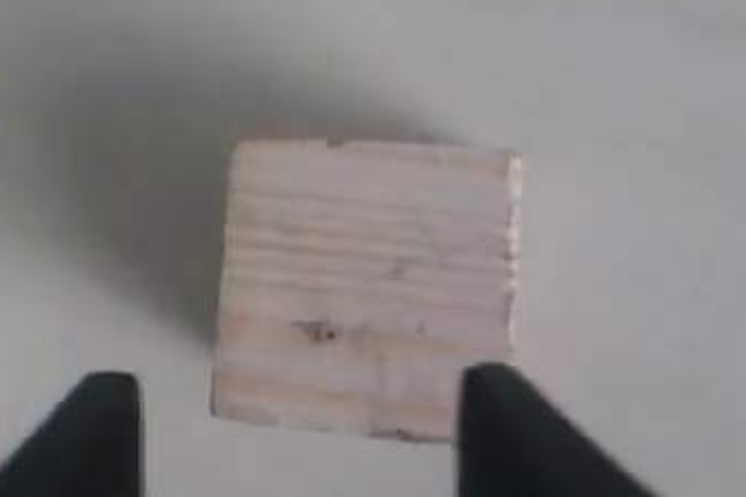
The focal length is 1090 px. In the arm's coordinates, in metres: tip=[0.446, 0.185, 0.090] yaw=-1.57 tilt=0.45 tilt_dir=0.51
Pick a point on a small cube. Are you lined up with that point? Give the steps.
Small cube: pixel (371, 254)
Going straight down, the gripper lands at: (374, 365)
Offset right in the image: about -0.001 m
Offset up in the image: about 0.018 m
Image right, in the arm's axes = (cos(yaw), sin(yaw)) = (cos(-1.57), sin(-1.57)) = (0.001, -1.000)
Image up, in the arm's axes = (-sin(yaw), cos(yaw)) = (1.000, 0.001)
Move = offset right * image right + offset up * image up = -0.001 * (0.001, -1.000) + 0.018 * (1.000, 0.001) = (0.018, 0.001) m
Goal = tip + move = (0.446, 0.185) + (0.018, 0.001) = (0.464, 0.186) m
Length of the move = sqrt(0.018^2 + 0.001^2) = 0.018 m
Lined up (within 0.02 m)? 0.018 < 0.02, so yes
